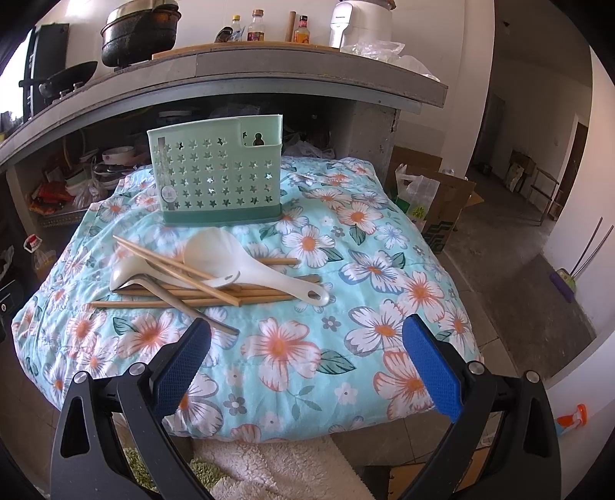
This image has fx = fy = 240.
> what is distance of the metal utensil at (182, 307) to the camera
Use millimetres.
The depth is 204 millimetres.
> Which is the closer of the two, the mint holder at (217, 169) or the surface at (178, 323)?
The surface at (178, 323).
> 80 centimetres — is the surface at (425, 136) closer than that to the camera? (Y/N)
N
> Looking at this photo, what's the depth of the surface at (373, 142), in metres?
It's roughly 0.565 metres from the lens.
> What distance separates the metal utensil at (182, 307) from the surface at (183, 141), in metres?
~0.193 metres
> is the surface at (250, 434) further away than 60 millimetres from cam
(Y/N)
Y
